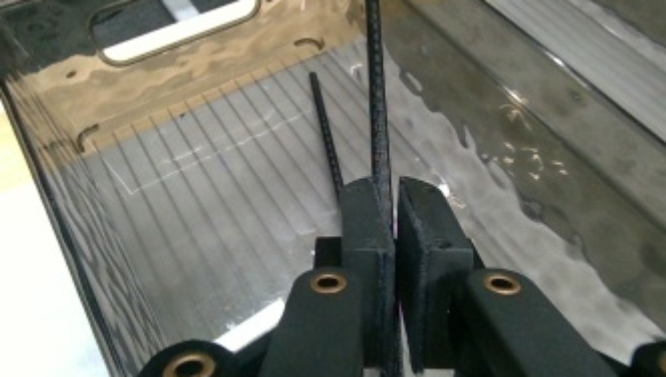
Looking at the spot at [309, 247] and the spot at [516, 313], the one further back is the spot at [309, 247].
Looking at the spot at [662, 291] and the spot at [307, 161], the one further back is the spot at [307, 161].
Looking at the spot at [490, 197] and the spot at [354, 67], the one further back is the spot at [354, 67].
From the spot at [516, 313] to the spot at [309, 247] it is 14.5 cm.
The spot at [115, 151] has a depth from the camera of 22.9 cm.
